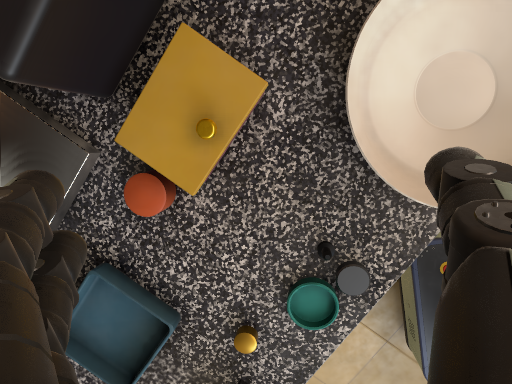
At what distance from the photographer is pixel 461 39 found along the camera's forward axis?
374 mm

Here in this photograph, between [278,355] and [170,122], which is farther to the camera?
[278,355]

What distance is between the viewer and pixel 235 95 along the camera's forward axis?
1.190 feet

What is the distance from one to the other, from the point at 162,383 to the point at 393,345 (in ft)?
4.024

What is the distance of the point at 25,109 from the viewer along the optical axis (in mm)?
430

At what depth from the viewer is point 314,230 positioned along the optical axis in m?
0.442

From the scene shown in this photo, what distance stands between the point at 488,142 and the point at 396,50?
14.9cm

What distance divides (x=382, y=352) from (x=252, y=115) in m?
1.396

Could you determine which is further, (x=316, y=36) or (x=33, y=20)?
(x=316, y=36)

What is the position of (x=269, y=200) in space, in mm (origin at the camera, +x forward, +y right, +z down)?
(442, 18, 11)

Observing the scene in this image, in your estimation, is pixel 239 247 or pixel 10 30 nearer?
pixel 10 30

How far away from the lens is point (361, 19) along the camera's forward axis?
391 millimetres

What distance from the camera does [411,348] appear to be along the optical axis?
1.291m

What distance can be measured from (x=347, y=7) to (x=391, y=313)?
1.329 m

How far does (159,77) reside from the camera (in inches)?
14.52

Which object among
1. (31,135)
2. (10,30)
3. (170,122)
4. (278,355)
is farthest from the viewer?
(278,355)

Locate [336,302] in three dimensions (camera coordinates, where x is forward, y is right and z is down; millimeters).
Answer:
(438, 105, 144)

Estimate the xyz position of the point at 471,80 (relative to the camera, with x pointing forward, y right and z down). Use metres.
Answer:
(0.383, 0.245, -0.127)

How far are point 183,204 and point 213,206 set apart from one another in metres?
0.042

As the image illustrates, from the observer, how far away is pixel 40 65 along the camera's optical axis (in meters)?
0.299

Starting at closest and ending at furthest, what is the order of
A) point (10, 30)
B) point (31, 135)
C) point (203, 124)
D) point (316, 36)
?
1. point (10, 30)
2. point (203, 124)
3. point (316, 36)
4. point (31, 135)

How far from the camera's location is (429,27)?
0.371m

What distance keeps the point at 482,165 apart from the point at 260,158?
1.051ft
